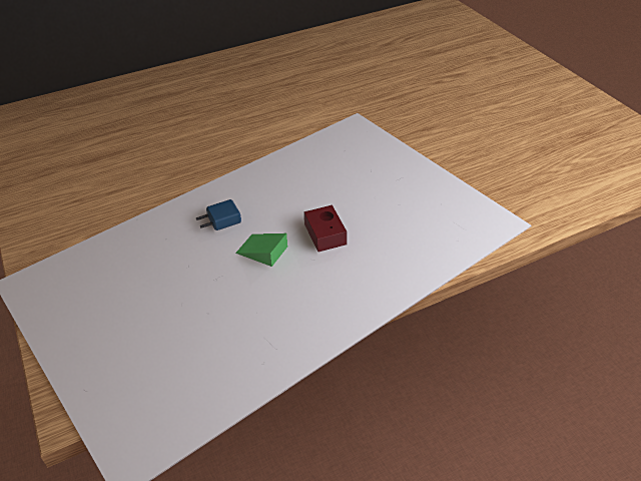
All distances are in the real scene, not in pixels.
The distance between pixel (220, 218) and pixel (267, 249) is 97 millimetres.
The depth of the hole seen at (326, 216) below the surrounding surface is 9 millimetres.
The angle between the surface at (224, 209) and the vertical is 90 deg.
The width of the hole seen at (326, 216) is 20 millimetres.
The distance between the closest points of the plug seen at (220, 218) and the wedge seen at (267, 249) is 28 millimetres.
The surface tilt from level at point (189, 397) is 0 deg.
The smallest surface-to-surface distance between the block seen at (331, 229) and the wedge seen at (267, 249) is 37 millimetres.
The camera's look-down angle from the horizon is 44 deg.
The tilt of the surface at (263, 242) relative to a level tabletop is 24 deg.
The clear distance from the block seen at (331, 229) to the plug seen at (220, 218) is 93 millimetres.
